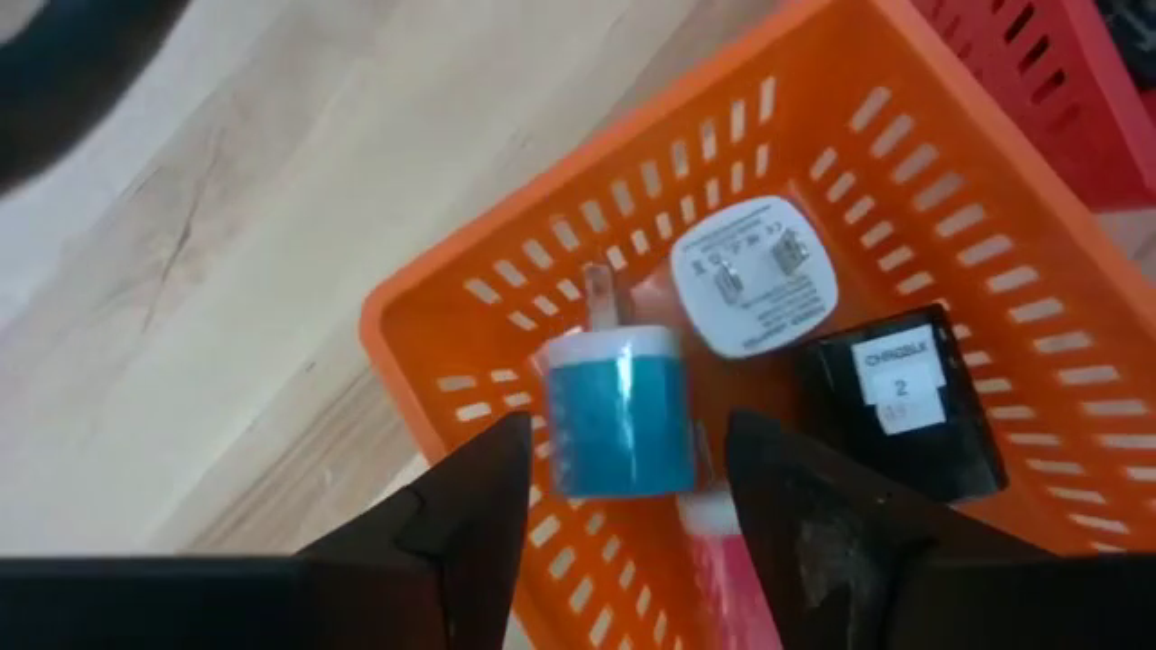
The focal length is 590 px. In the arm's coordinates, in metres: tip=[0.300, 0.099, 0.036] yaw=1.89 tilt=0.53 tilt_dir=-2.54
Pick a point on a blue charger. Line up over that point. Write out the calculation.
Blue charger: pixel (620, 417)
Going straight down, the gripper lands at: (642, 431)
Offset right in the image: about -0.004 m
Offset up in the image: about 0.003 m
Image right, in the arm's axes = (cos(yaw), sin(yaw)) = (cos(1.89), sin(1.89)) = (-0.314, 0.949)
Image up, in the arm's axes = (-sin(yaw), cos(yaw)) = (-0.949, -0.314)
Move = offset right * image right + offset up * image up = -0.004 * (-0.314, 0.949) + 0.003 * (-0.949, -0.314) = (-0.002, -0.005) m
Target = tip + move = (0.300, 0.099) + (-0.002, -0.005) = (0.298, 0.094) m
Length of the move = sqrt((-0.002)^2 + (-0.005)^2) = 0.005 m
Lined up before the move (within 0.02 m)? 0.005 < 0.02, so yes
